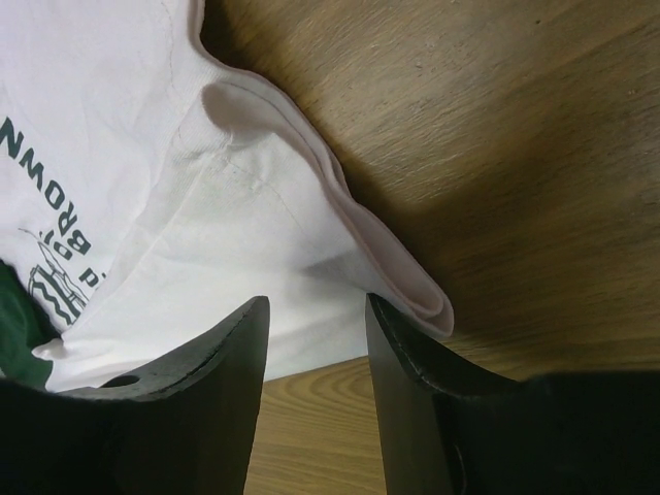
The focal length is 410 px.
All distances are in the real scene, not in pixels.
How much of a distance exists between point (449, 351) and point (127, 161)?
161 mm

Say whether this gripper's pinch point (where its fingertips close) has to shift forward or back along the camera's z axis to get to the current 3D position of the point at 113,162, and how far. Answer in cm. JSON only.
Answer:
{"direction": "forward", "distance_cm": 3.9}

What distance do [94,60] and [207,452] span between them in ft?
0.54

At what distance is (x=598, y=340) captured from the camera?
0.11m

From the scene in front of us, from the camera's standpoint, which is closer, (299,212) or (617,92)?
(617,92)

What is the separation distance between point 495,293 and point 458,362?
4.7 centimetres

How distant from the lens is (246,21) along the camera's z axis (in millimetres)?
123

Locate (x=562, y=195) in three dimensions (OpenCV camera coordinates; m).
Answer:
(0.058, -0.014, 0.101)

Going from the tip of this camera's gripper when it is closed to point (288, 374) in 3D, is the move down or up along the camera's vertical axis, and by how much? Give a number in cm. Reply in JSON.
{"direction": "down", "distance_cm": 4.2}

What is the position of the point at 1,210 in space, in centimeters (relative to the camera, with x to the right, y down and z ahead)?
(-24.7, -3.0, 30.1)

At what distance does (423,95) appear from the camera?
10.7 centimetres

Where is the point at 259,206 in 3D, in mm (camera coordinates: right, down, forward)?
(-25, -15, 140)

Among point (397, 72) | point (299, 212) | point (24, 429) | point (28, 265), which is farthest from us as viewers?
point (28, 265)

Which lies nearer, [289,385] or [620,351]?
[620,351]

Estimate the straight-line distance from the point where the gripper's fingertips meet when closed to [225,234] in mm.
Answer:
44

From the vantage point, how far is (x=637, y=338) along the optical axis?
0.11m

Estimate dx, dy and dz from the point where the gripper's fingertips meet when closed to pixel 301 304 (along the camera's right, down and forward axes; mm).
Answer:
(-7, 2, 11)

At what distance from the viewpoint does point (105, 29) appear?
0.15 meters

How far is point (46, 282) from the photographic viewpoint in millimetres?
330

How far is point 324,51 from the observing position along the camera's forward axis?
0.379ft

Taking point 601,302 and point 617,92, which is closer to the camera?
point 617,92

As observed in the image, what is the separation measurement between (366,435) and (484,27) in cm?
17.7

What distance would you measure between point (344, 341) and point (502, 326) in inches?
2.41

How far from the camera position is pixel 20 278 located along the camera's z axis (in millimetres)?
360

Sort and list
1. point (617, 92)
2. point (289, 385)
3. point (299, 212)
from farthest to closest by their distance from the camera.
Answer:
point (289, 385) > point (299, 212) > point (617, 92)

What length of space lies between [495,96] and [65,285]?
0.33m

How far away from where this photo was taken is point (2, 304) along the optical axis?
1.211 ft
